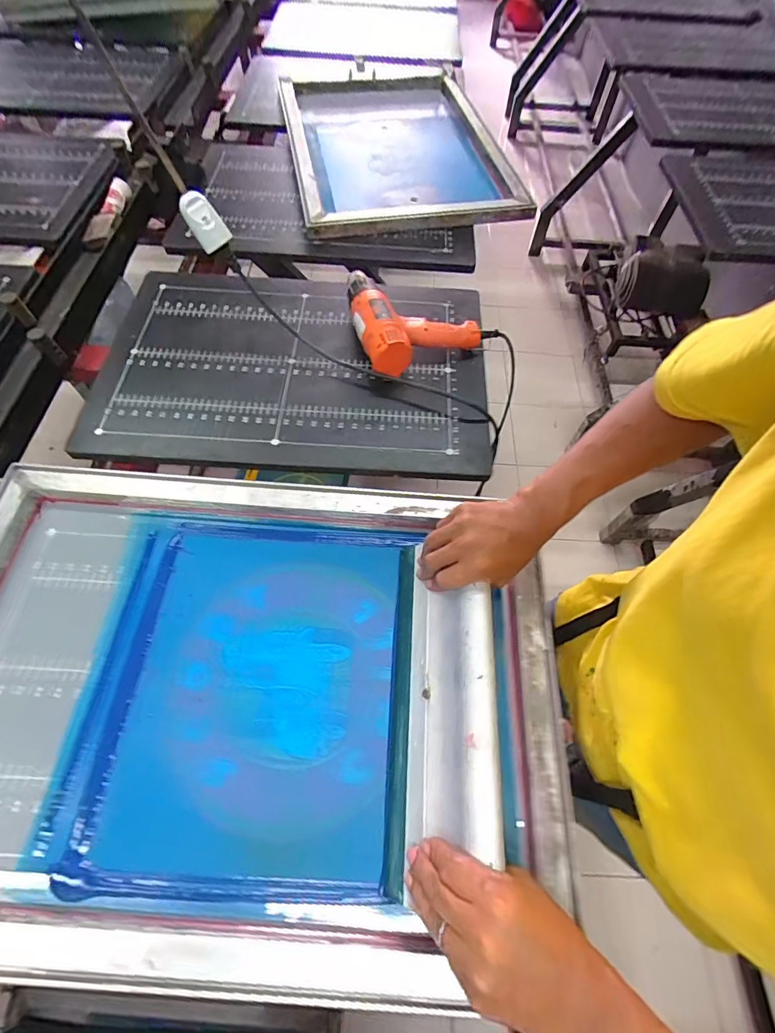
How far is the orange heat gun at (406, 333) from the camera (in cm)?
69.3
